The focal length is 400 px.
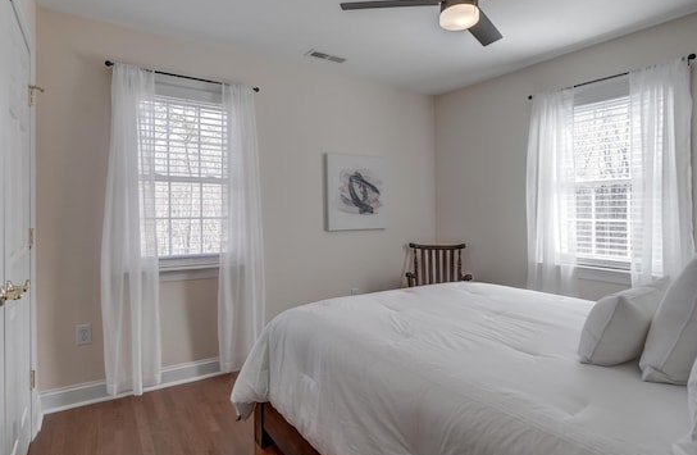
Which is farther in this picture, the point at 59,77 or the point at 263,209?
the point at 263,209

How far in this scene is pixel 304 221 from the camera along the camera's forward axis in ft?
11.8

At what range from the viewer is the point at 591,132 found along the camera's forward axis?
10.4 feet

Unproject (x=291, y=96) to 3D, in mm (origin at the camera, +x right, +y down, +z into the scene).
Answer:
(-505, -1153, 3483)

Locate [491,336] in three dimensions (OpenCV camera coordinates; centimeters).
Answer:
(57, 43, 162)

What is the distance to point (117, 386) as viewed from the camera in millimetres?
2653

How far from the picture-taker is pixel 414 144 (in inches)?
171

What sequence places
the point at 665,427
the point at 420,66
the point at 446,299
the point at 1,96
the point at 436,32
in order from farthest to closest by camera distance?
the point at 420,66
the point at 436,32
the point at 446,299
the point at 1,96
the point at 665,427

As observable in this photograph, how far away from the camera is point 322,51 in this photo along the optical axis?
323 centimetres

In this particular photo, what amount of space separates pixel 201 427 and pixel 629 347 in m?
2.18

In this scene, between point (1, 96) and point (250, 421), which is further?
point (250, 421)

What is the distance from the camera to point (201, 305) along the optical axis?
10.1 ft

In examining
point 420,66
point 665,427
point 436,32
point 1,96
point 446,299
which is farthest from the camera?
point 420,66

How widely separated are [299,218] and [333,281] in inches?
27.7

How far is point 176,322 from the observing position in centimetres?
298

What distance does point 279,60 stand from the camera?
339 centimetres

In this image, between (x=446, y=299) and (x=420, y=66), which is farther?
(x=420, y=66)

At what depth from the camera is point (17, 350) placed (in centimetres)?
181

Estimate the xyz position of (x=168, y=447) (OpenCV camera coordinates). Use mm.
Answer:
(-961, 1173, 2132)

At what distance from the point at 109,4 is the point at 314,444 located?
2763 mm

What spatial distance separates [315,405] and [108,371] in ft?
5.96

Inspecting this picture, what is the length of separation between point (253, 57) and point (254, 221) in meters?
1.37

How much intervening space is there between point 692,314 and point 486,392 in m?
0.62
